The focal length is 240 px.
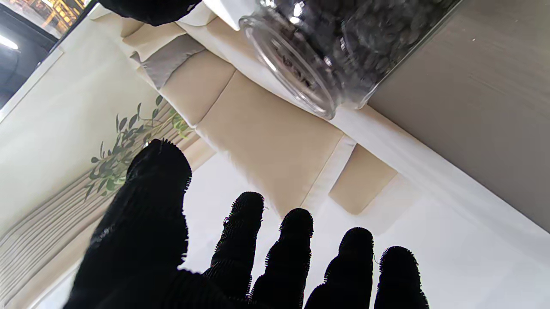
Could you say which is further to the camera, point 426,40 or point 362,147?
point 362,147

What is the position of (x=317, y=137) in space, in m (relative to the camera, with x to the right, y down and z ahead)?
(0.099, -0.054, 0.479)

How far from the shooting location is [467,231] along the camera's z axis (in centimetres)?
35.0

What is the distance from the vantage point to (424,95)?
1.019 ft

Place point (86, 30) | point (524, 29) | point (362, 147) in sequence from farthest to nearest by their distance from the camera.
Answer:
point (86, 30) > point (362, 147) > point (524, 29)

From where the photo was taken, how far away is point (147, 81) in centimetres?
77.9

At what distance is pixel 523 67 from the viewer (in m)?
0.183

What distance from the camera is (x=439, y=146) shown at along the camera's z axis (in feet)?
1.220

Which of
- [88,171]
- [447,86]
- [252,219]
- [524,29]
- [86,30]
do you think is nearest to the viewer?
[252,219]

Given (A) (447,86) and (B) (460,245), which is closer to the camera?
(A) (447,86)

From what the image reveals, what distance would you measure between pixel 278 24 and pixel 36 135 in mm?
1023

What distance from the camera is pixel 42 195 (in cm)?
67.3

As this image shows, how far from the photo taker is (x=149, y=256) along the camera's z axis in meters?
0.054

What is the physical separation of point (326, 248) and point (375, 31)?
356 millimetres

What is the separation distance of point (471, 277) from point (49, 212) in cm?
94.0

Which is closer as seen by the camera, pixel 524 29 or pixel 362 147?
pixel 524 29

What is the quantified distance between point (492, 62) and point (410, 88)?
0.401ft

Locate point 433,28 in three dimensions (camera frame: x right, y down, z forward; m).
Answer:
(0.098, -0.081, 0.138)

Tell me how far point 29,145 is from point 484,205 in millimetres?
1216

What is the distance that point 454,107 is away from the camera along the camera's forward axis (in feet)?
0.928

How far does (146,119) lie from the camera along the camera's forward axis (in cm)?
73.1

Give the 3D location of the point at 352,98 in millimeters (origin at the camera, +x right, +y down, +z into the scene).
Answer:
(56, -44, 158)

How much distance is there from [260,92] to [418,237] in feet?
1.493
